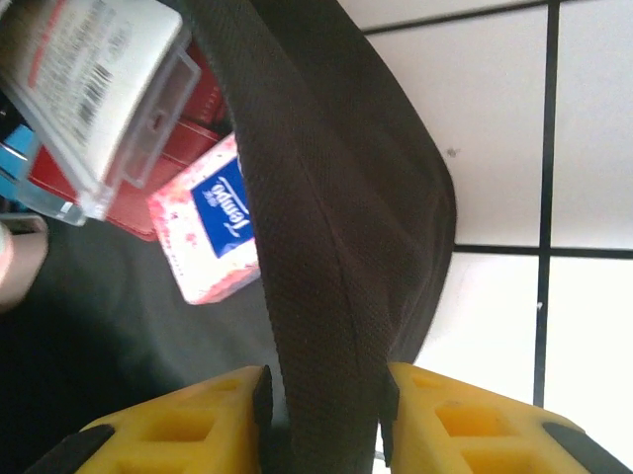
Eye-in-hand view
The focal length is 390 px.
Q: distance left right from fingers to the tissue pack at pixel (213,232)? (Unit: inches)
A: 1.7 in to the left
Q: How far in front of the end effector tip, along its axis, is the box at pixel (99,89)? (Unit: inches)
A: 3.5 in
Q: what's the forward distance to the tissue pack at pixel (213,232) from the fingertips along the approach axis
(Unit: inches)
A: 2.8 in
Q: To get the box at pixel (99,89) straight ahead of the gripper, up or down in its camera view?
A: up
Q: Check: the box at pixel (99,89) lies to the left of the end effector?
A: yes
